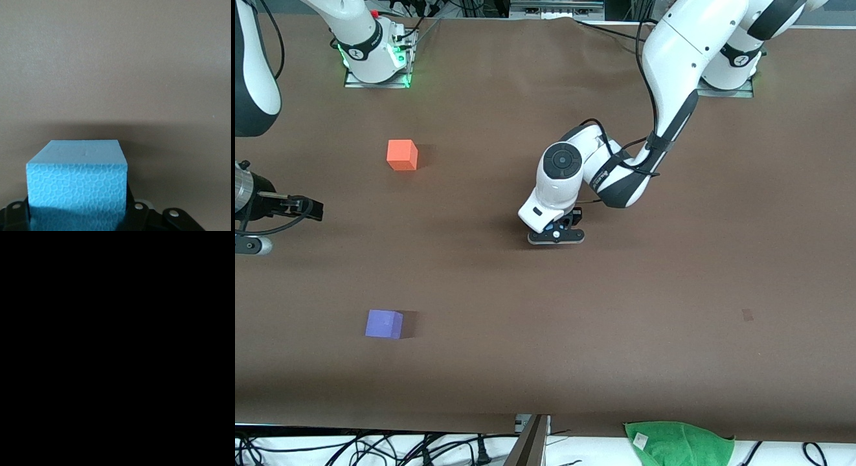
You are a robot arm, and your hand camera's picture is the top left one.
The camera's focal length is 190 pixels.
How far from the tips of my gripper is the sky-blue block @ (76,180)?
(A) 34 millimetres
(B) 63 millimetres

(B) 63 millimetres

